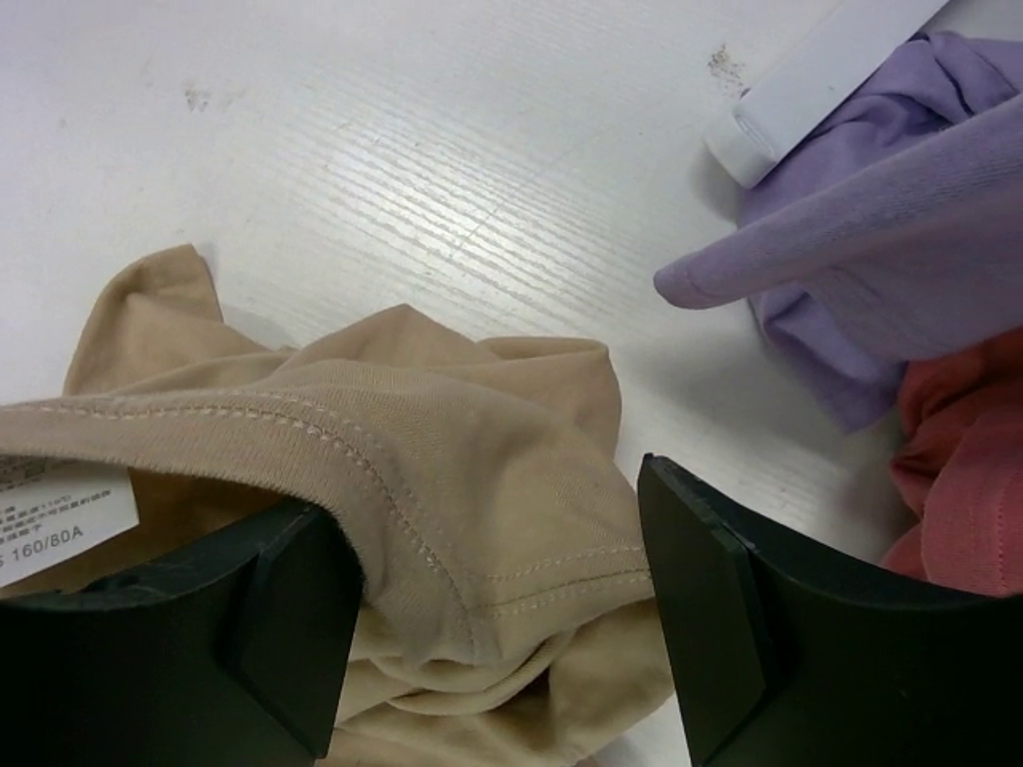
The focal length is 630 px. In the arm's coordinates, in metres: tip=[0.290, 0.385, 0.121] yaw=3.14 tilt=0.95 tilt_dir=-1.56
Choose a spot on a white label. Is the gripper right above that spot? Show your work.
White label: pixel (61, 507)
Where the gripper would land: (508, 466)
Error right in the picture ≈ -0.072 m
Error up in the picture ≈ -0.003 m
Picture right, in the arm's axes = (cos(yaw), sin(yaw)) = (cos(3.14), sin(3.14)) = (-1.000, 0.002)
Picture up, in the arm's axes = (-sin(yaw), cos(yaw)) = (-0.002, -1.000)
Move = error right × picture right + error up × picture up = -0.072 × (-1.000, 0.002) + (-0.003) × (-0.002, -1.000) = (0.072, 0.003) m
Goal = tip + move = (0.290, 0.385) + (0.072, 0.003) = (0.362, 0.388) m
Length of the move = √(0.072² + 0.003²) = 0.072 m
Lined up (within 0.02 m)? 0.072 ≥ 0.02, so no
